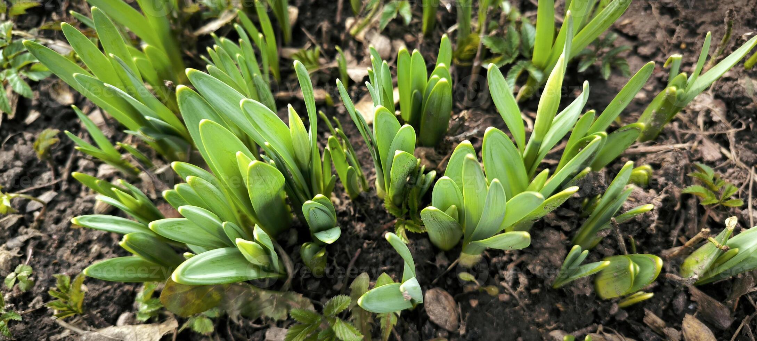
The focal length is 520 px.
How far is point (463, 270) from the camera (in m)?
0.493
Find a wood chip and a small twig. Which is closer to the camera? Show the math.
Wood chip: at (711, 309), depth ≈ 47.3 cm
Small twig: at (656, 148), depth ≈ 53.9 cm
Compare the depths: 47.3 < 53.9
Closer: wood chip
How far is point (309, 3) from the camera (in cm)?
70.4
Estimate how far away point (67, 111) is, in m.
0.654
